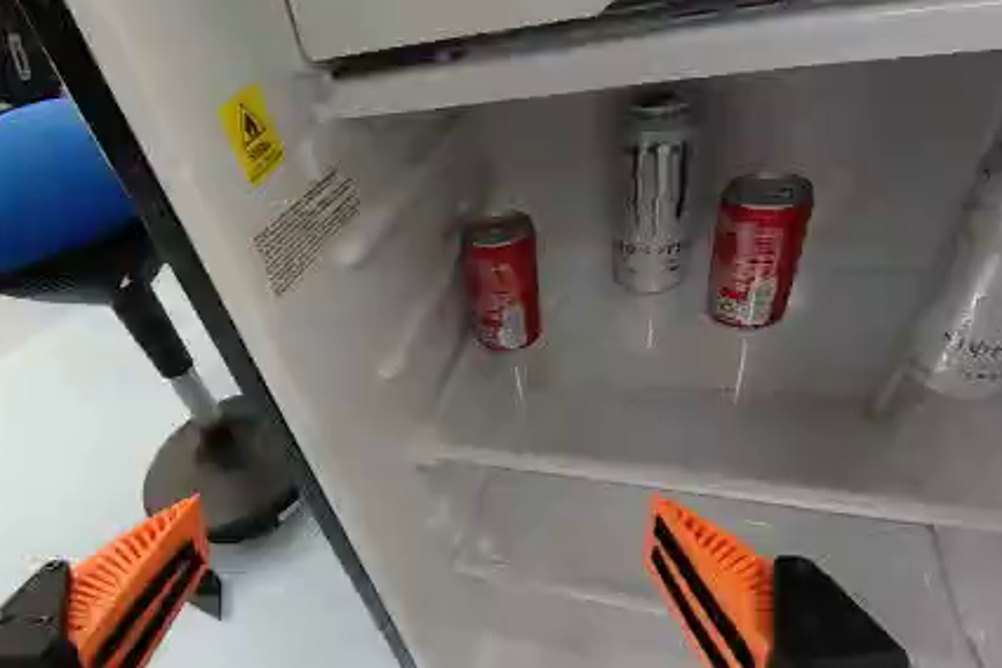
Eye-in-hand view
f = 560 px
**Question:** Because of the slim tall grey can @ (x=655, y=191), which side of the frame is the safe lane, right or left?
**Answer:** Left.

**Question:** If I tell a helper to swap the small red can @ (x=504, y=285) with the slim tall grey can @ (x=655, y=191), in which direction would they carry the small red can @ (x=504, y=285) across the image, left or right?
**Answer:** Right.

